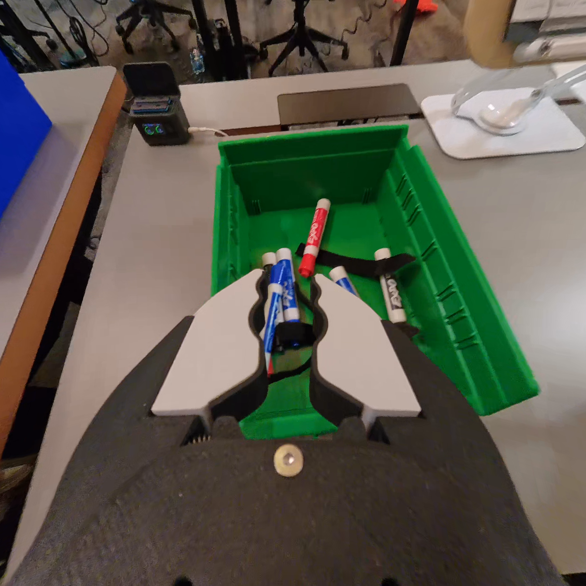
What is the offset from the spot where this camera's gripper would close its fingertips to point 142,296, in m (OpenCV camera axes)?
(-0.187, 0.013, 0.163)

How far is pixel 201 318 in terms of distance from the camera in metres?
0.094

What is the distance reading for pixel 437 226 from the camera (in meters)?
0.233

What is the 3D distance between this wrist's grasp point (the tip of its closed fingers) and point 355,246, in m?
0.207

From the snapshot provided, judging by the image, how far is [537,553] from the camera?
4.2 centimetres

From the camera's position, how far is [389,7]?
2221mm

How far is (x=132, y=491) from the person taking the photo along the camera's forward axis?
0.149 ft

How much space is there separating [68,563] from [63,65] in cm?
322.8

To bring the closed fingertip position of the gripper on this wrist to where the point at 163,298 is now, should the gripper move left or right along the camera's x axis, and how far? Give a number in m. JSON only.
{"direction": "left", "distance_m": 0.159}

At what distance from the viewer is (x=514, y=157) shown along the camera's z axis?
1.274ft

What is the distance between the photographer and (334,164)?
0.988ft

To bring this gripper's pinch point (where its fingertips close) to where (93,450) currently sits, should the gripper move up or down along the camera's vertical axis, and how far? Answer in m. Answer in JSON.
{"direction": "down", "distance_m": 0.044}

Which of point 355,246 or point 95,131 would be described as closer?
point 355,246

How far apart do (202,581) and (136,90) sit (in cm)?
56.5

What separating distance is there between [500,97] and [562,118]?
10.5 cm

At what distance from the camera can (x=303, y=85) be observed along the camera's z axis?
49.3cm

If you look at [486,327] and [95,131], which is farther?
[95,131]

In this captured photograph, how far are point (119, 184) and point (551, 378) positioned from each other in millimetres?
616

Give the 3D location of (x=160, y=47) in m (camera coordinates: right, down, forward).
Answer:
(-1.100, -2.044, 2.049)

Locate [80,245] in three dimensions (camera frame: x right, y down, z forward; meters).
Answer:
(-0.301, -0.068, 0.349)

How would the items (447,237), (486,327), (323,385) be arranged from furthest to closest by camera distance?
(447,237), (486,327), (323,385)

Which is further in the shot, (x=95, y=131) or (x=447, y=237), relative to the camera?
(x=95, y=131)

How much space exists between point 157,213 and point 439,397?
40.9cm

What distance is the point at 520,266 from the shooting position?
30.8 centimetres

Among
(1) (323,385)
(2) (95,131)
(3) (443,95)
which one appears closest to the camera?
(1) (323,385)

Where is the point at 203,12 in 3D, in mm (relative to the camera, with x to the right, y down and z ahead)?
(-506, -1582, 1384)

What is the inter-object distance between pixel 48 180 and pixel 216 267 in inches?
13.17
